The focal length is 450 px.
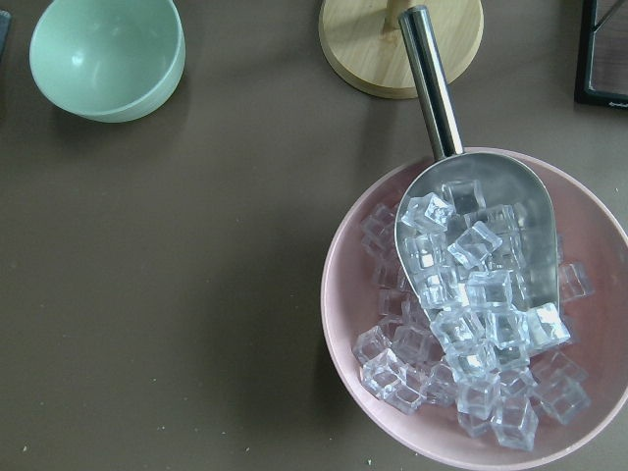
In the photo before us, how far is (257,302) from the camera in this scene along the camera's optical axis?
390 mm

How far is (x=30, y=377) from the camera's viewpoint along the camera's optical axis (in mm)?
394

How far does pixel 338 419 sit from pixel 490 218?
0.199m

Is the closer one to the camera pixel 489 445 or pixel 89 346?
pixel 489 445

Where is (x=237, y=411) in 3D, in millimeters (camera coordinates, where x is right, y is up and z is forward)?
(-64, -147, 375)

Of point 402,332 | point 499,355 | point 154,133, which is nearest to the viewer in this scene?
point 499,355

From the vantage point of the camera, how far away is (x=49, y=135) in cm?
43.6

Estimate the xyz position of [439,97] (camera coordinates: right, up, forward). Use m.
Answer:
(0.076, 0.084, 0.279)

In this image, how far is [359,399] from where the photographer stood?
27.5 centimetres

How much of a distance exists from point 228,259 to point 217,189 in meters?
0.065

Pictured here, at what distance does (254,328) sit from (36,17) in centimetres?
39.0

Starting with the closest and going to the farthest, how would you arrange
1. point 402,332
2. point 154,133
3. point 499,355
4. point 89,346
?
point 499,355
point 402,332
point 89,346
point 154,133

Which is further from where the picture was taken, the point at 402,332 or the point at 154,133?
the point at 154,133

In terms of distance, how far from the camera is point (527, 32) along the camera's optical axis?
1.363 feet

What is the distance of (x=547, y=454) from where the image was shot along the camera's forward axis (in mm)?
265

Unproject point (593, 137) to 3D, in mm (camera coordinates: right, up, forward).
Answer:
(241, 84, 393)

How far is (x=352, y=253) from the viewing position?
1.085 feet

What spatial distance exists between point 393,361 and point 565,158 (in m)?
0.238

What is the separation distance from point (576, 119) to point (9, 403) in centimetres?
55.3

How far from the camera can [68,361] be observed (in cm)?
39.3

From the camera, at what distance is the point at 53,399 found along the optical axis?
388 mm

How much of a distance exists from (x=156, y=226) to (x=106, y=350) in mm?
116

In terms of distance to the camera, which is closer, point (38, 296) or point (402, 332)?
point (402, 332)
